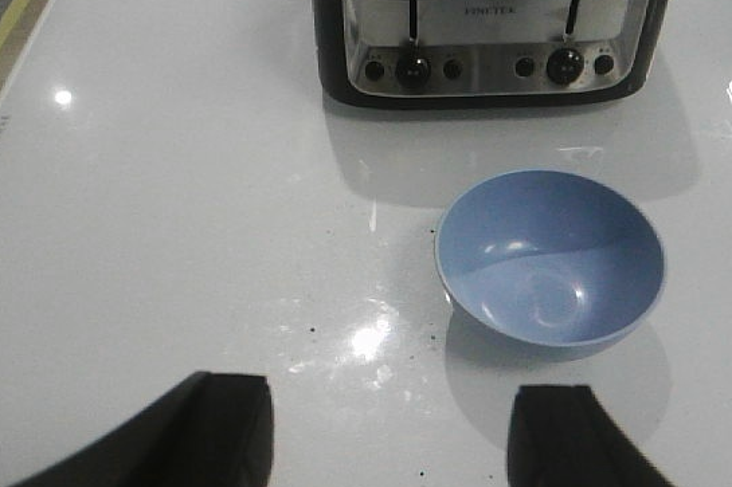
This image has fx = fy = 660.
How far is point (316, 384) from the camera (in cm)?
40.3
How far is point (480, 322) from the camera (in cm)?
36.9
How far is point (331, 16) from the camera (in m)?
0.481
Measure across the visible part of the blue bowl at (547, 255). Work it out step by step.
Physical span ≈ 13.3 cm
Edge pixels: (445, 213), (654, 302)
Apparent span = √((654 - 445)² + (302 - 213)²) = 227 px
